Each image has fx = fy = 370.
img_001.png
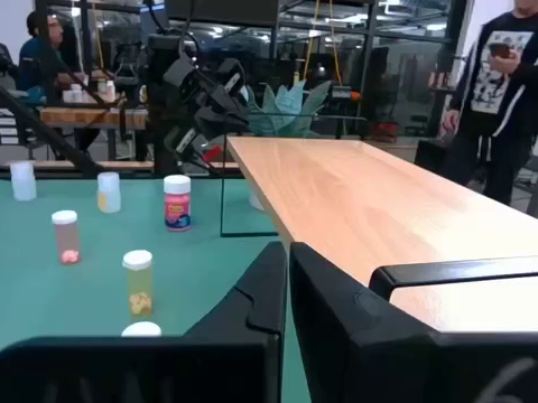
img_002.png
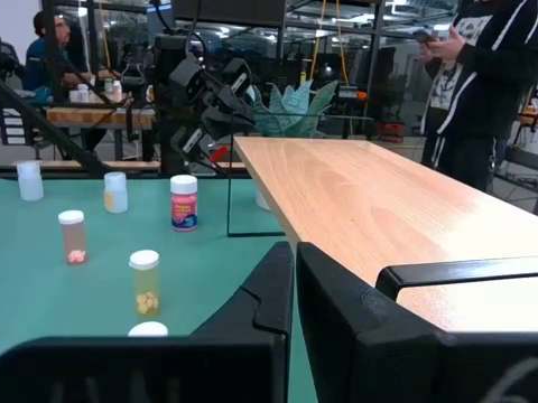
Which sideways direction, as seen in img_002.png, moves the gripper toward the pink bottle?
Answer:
Left
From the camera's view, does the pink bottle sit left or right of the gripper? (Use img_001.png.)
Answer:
Left
